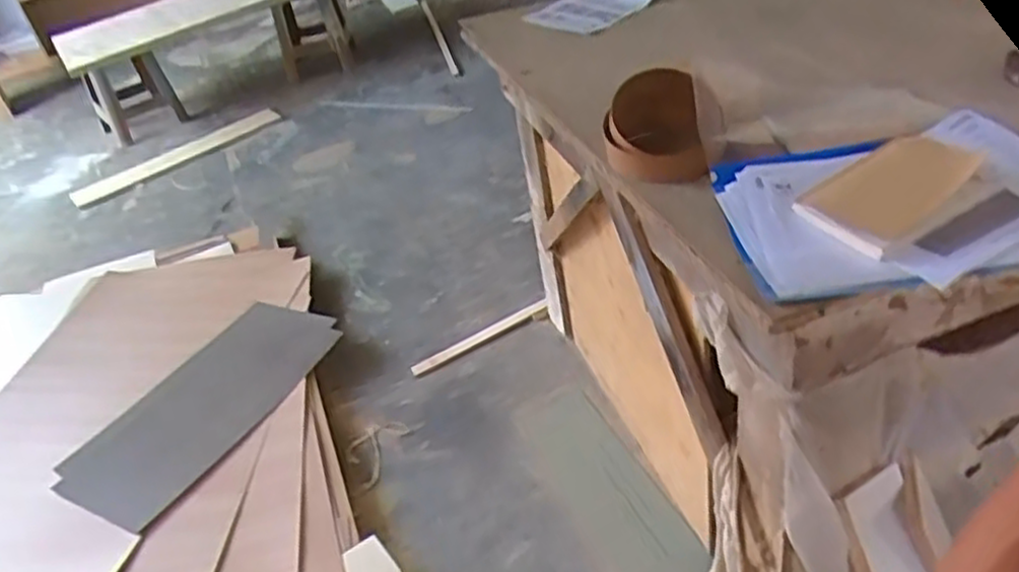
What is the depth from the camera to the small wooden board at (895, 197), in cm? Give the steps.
Opposite edges: (830, 234), (972, 151)
Physical size across the view ≈ 19.6 cm
Size in pixels = √((972 − 830)² + (234 − 151)²) = 164 px
Focal length ≈ 780 px
Distance = focal length × physical size ÷ size in pixels = 780 × 19.6 ÷ 164 = 93.2 cm
